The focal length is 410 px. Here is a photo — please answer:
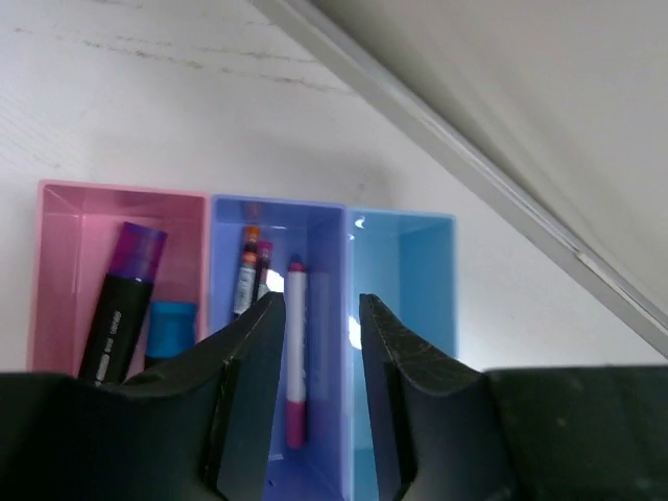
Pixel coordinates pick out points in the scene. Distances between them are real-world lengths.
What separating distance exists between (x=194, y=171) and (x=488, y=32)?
0.749 feet

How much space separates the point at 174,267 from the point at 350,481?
0.164 metres

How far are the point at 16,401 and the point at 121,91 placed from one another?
0.932ft

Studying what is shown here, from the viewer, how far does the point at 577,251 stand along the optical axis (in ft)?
1.343

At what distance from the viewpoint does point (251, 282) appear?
26.4cm

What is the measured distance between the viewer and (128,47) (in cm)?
26.9

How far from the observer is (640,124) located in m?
0.277

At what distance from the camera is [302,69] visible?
311mm

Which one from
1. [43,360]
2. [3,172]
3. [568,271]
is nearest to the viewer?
[43,360]

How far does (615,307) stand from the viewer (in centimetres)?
41.2

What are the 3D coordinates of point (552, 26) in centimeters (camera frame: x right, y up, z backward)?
(13.7, 14.6, -25.7)

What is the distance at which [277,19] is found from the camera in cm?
31.3

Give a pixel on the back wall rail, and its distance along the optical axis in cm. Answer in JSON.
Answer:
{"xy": [470, 167], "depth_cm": 37.1}

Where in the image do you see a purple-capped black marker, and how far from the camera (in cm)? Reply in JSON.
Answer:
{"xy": [120, 308], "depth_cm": 23.5}

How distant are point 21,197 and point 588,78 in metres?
0.367

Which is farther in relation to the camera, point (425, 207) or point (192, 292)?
point (425, 207)

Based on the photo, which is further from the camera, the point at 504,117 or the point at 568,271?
the point at 568,271

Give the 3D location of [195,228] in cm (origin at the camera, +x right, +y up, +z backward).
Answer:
(-9.2, 1.8, -26.5)

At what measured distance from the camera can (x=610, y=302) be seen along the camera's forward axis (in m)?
0.410
